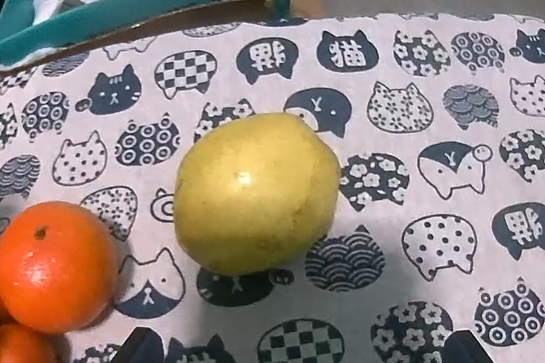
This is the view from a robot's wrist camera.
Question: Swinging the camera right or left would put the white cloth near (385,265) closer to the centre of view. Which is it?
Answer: right

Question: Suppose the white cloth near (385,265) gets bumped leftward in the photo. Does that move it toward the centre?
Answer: yes

